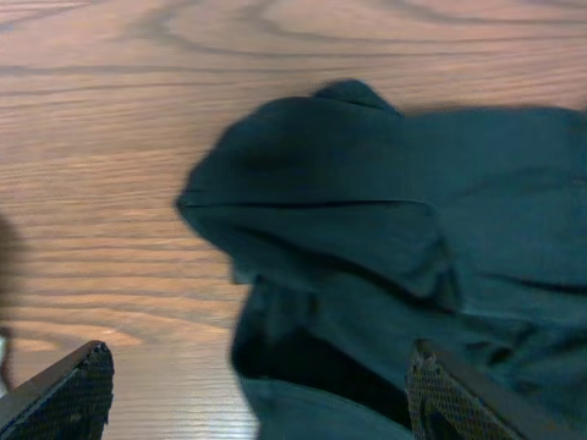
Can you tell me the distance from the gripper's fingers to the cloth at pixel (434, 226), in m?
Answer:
0.213
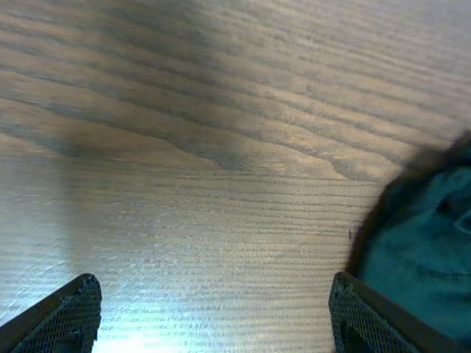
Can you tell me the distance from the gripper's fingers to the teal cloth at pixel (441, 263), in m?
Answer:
0.204
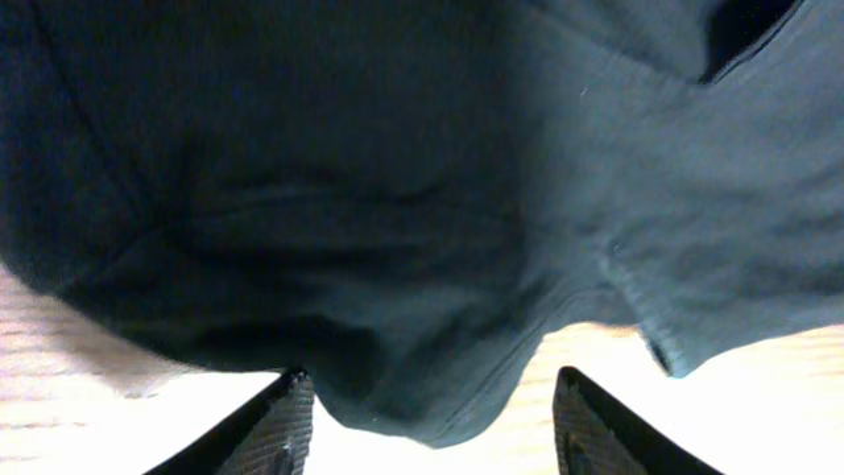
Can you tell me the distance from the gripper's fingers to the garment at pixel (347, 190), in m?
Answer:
0.048
